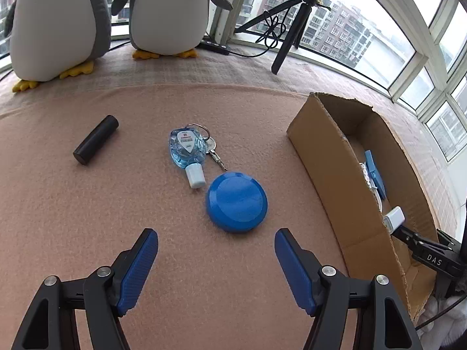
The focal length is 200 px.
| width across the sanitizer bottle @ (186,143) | 2.7 cm |
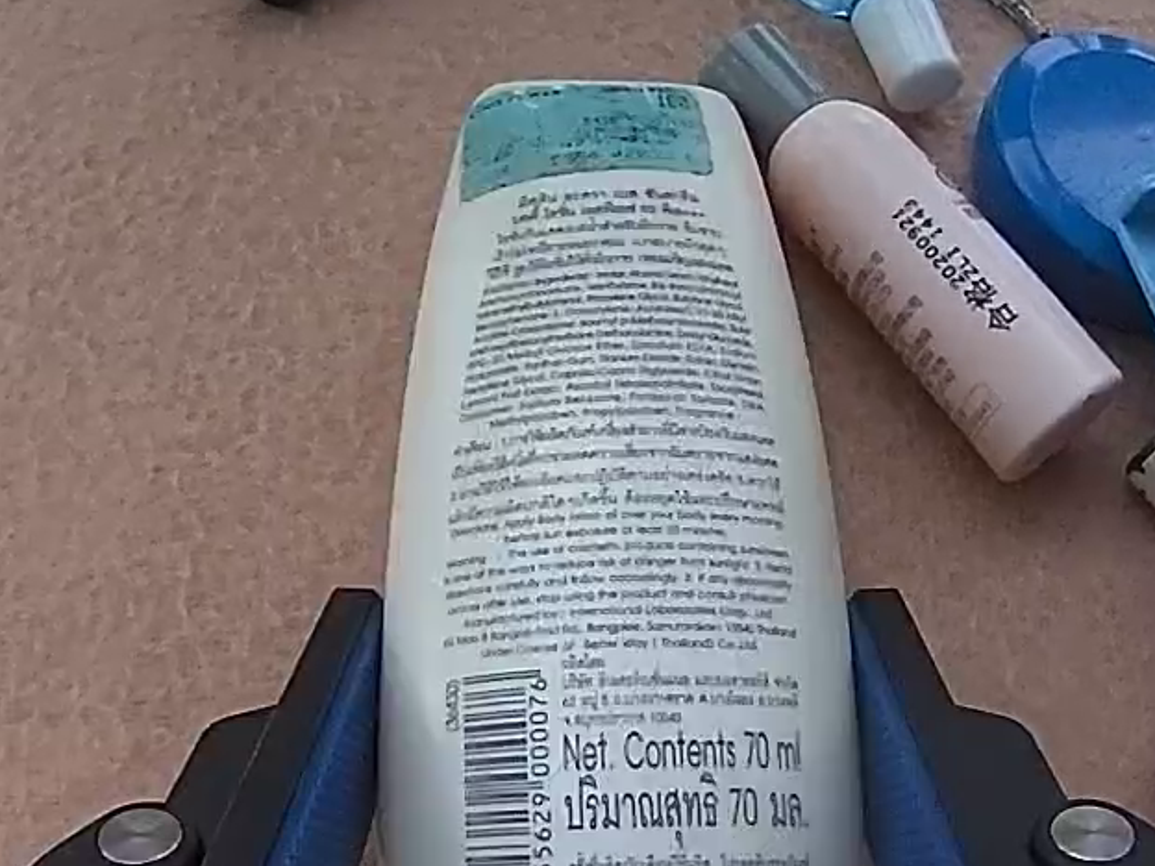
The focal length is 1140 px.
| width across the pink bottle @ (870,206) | 1.9 cm |
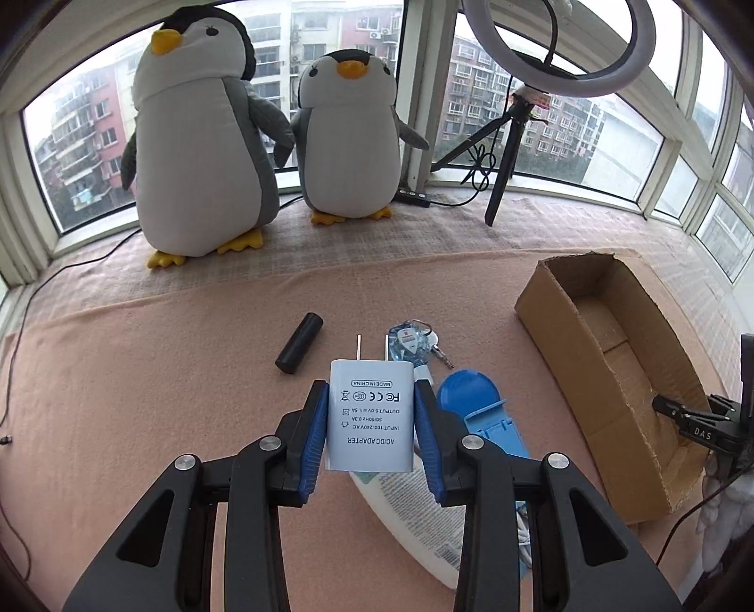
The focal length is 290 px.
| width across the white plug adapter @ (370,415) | 3.1 cm |
